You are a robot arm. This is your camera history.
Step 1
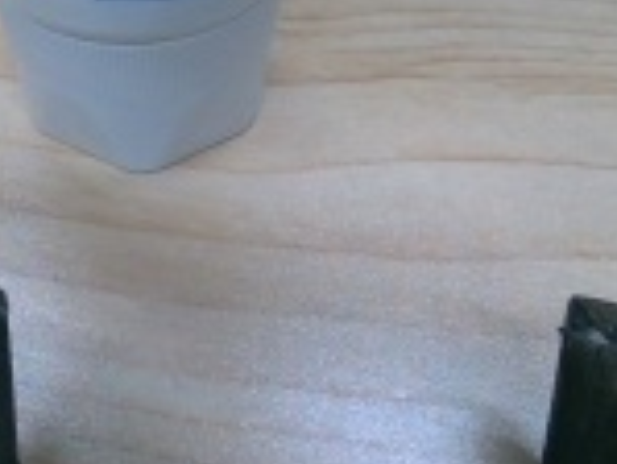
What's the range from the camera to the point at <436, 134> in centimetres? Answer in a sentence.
The distance from the camera to the point at <436, 134> is 13.7 cm.
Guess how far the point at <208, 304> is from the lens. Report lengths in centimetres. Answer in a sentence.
From the lens, the point at <208, 304> is about 11.7 cm away.
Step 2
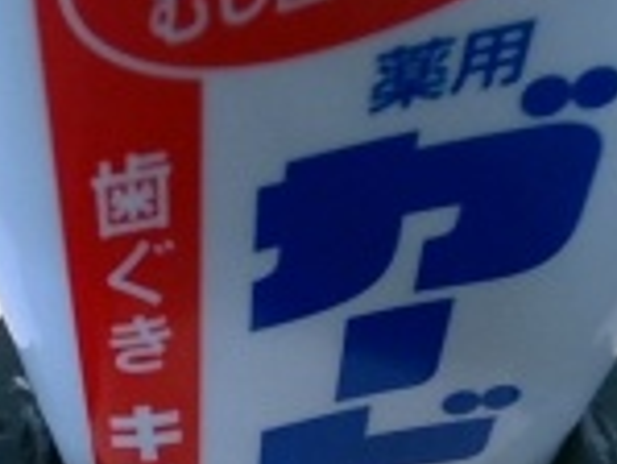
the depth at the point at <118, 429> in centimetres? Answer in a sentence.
Measured from the camera, the point at <118, 429> is 6.3 cm away.
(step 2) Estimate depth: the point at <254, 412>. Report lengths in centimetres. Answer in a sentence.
The distance between the camera and the point at <254, 412> comes out to 6.3 cm.
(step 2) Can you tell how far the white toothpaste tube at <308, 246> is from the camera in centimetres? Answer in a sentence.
The range from the camera to the white toothpaste tube at <308, 246> is 5.3 cm.
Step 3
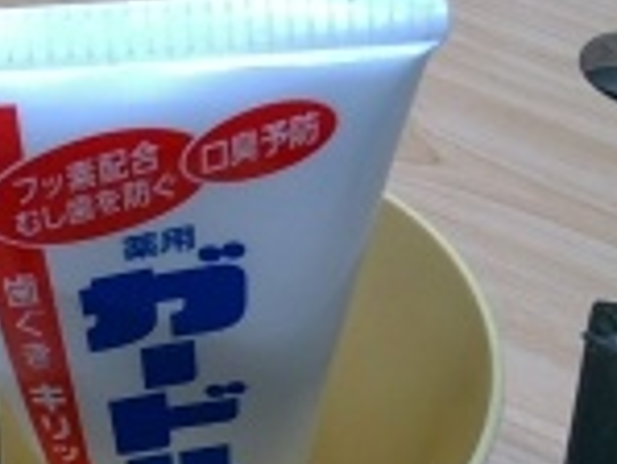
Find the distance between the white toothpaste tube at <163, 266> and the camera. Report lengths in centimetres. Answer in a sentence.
Measured from the camera, the white toothpaste tube at <163, 266> is 10.2 cm away.
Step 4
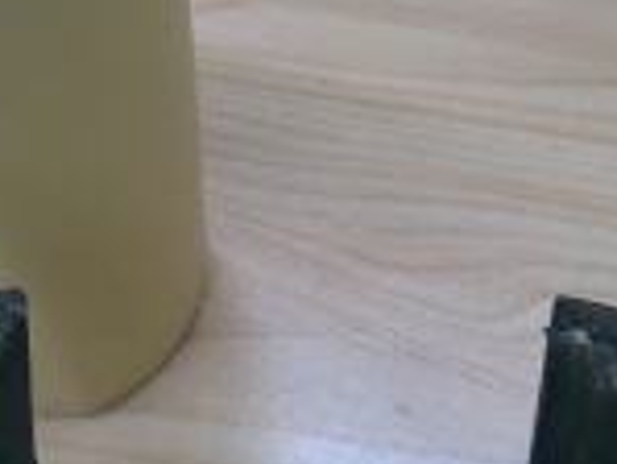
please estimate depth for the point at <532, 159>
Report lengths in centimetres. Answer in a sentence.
Along the camera's viewing axis, the point at <532, 159> is 21.1 cm out.
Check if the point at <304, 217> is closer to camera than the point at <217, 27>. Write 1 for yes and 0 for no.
1
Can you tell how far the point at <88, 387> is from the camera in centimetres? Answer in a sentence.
The distance between the lens and the point at <88, 387> is 16.5 cm.
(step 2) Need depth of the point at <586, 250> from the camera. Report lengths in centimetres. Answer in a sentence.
The distance between the camera and the point at <586, 250> comes out to 5.8 cm.
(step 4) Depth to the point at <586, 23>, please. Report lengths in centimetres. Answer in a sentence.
The photo places the point at <586, 23> at a depth of 24.0 cm.
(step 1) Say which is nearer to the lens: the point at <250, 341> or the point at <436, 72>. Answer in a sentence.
Comparing the point at <250, 341> with the point at <436, 72>, the nearer to the camera is the point at <250, 341>.
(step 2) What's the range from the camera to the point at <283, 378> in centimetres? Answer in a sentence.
Along the camera's viewing axis, the point at <283, 378> is 6.1 cm out.
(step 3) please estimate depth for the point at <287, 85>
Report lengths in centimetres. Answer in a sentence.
The range from the camera to the point at <287, 85> is 9.1 cm.
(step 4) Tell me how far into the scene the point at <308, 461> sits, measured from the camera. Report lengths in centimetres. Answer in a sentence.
The point at <308, 461> appears at a camera distance of 16.7 cm.
